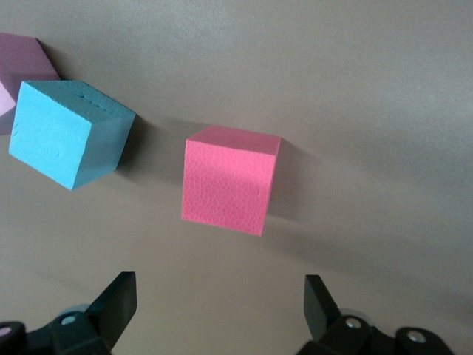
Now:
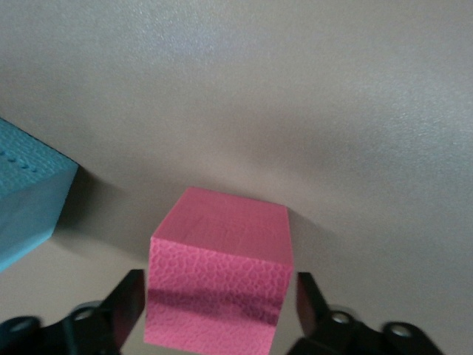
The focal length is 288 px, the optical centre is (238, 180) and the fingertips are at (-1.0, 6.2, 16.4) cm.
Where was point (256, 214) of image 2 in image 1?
[257, 137]
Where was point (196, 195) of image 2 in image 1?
[217, 129]
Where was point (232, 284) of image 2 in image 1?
[237, 171]
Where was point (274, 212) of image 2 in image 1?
[271, 138]
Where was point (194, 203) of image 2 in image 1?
[215, 130]
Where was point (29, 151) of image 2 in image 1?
[105, 103]
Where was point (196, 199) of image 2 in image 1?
[217, 129]
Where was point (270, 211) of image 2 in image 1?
[268, 137]
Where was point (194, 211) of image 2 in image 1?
[215, 133]
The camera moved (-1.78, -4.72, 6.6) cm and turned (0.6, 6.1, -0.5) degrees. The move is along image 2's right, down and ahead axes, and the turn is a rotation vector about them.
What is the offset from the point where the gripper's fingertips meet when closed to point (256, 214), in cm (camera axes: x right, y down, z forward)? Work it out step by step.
Same point in image 1: (257, 137)
Lens distortion: small
With the camera's turn undone = (257, 137) rotated by (-0.6, -6.1, 0.5) degrees = (227, 140)
Disparity in y = 140 - 214 = -74 px
Pixels from centre = 140 - 180 = -40 px
Depth = (focal length · move down - pixels from centre · move ahead) / disparity = (288 · (-4.72) - (-40) · 6.6) / (-74) = (-1359.36 - (-264)) / (-74) = -1095.36 / (-74) = 14.8 cm
Right of the camera = (x - centre x) · depth / focal length = (256 - 238) · 14.8 / 288 = 0.9 cm
Down from the camera = (y - centre y) · depth / focal length = (214 - 180) · 14.8 / 288 = 1.7 cm
Offset = (right, down, depth) - fingertips = (0.9, 1.7, 14.8) - (-1.0, 6.2, 16.4) = (1.9, -4.5, -1.6) cm
If I closed now, would that point be between the fingertips? no
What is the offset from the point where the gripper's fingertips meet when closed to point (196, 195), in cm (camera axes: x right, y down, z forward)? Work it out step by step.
Same point in image 1: (217, 129)
Lens distortion: small
With the camera's turn undone = (217, 129) rotated by (-0.6, -6.1, 0.5) degrees = (186, 131)
Disparity in y = 131 - 195 = -64 px
Pixels from centre = 131 - 180 = -49 px
Depth = (focal length · move down - pixels from centre · move ahead) / disparity = (288 · (-4.72) - (-49) · 6.6) / (-64) = (-1359.36 - (-323.4)) / (-64) = -1035.96 / (-64) = 16.2 cm
Right of the camera = (x - centre x) · depth / focal length = (196 - 238) · 16.2 / 288 = -2.4 cm
Down from the camera = (y - centre y) · depth / focal length = (195 - 180) · 16.2 / 288 = 0.8 cm
Offset = (right, down, depth) - fingertips = (-2.4, 0.8, 16.2) - (-1.0, 6.2, 16.4) = (-1.4, -5.4, -0.2) cm
If I closed now, would that point be between the fingertips? no
